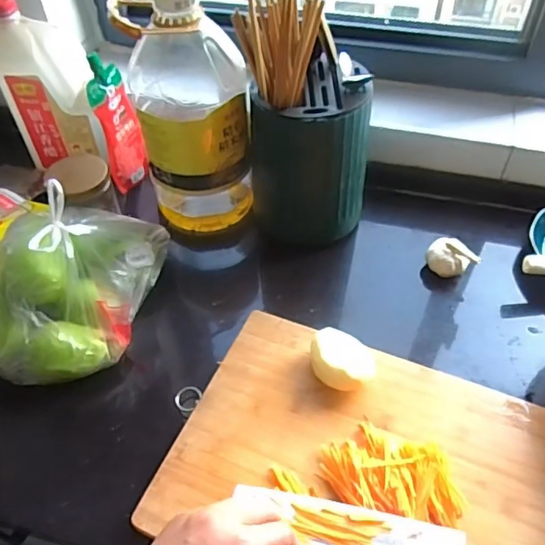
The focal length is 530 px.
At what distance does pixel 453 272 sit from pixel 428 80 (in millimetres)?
338

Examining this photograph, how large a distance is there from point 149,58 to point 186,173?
14.2cm

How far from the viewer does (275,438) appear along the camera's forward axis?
55.0 centimetres

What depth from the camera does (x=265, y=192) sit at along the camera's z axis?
0.708 m

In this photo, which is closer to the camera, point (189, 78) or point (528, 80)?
point (189, 78)

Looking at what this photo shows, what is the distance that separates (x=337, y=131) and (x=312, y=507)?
0.395m

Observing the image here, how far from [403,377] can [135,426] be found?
0.301 metres

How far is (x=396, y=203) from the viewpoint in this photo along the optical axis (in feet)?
2.667

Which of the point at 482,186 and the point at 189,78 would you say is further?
the point at 482,186

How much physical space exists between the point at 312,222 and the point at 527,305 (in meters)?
0.309

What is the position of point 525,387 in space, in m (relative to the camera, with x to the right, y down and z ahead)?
(0.285, 0.130, 0.601)

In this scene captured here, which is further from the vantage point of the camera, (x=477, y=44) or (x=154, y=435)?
(x=477, y=44)

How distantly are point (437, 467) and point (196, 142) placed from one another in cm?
45.2

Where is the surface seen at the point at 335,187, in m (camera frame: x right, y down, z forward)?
(0.078, -0.106, 0.666)

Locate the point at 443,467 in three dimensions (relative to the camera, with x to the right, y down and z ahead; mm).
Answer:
(164, 187, 511)

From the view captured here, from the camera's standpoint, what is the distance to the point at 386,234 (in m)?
0.765

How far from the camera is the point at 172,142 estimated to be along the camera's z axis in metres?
0.652

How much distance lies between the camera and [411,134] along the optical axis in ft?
2.591

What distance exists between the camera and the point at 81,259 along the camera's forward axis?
22.83 inches

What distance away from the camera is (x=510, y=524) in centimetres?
49.1

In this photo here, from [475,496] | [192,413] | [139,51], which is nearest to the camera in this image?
[475,496]

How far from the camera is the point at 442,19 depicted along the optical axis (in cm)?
77.4

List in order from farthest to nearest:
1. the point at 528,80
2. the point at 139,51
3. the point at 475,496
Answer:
the point at 528,80 → the point at 139,51 → the point at 475,496
